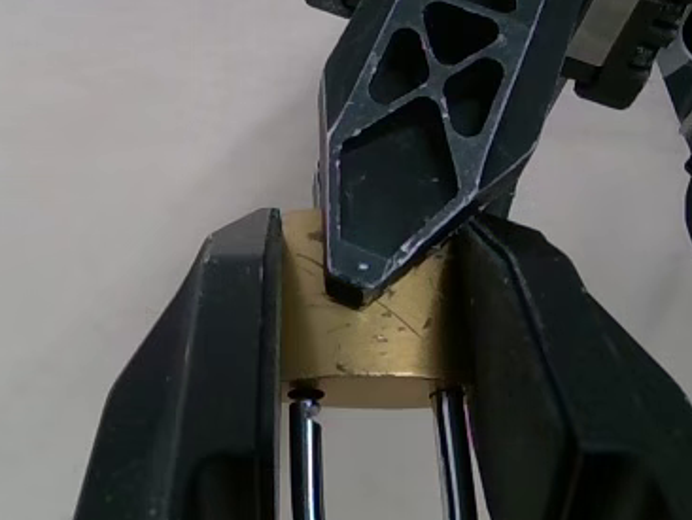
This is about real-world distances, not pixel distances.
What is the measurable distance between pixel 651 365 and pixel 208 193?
220 millimetres

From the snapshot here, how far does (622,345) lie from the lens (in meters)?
0.070

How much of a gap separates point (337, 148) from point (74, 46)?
0.264 metres

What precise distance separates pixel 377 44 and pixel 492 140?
0.059 feet

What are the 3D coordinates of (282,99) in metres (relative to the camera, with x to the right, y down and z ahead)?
(-0.026, -0.067, 0.307)

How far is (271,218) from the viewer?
0.087m

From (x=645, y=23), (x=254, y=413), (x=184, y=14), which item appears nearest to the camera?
(x=254, y=413)

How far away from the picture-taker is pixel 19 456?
20.7 cm

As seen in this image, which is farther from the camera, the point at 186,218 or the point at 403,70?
the point at 186,218

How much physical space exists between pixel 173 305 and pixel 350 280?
0.020m

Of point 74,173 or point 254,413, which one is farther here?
point 74,173

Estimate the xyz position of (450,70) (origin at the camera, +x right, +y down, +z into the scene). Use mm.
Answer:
(12, -23, 88)

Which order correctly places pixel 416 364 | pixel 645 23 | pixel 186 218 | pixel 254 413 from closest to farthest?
pixel 254 413 < pixel 416 364 < pixel 645 23 < pixel 186 218

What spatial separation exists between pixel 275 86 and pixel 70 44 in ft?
0.301

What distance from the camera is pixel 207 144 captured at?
286 millimetres

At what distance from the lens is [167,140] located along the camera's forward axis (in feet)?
0.933

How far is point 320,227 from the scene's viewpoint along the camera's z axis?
0.290 feet

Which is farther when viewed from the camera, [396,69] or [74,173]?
[74,173]

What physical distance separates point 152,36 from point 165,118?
5.2 cm

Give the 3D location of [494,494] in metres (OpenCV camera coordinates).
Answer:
(0.015, 0.024, 0.079)

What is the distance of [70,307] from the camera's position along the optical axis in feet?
0.774

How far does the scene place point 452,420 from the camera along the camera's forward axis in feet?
0.286

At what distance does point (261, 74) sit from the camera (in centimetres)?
31.3
